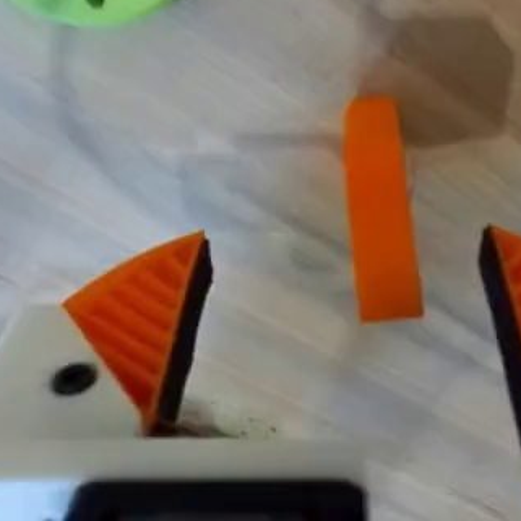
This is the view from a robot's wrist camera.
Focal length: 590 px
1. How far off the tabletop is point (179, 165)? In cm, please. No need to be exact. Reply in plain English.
Measured up from the tabletop, point (179, 165) is at 0 centimetres.
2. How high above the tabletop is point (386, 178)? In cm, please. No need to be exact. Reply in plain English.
Measured up from the tabletop, point (386, 178) is at 6 centimetres.
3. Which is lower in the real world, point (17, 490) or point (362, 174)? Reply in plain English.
The one that's lower is point (362, 174).
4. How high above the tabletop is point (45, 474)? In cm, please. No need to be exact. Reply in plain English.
Relative to the tabletop, the height of point (45, 474) is 18 centimetres.
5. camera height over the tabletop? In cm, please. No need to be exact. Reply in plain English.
The lens's height over the tabletop is 22 centimetres.
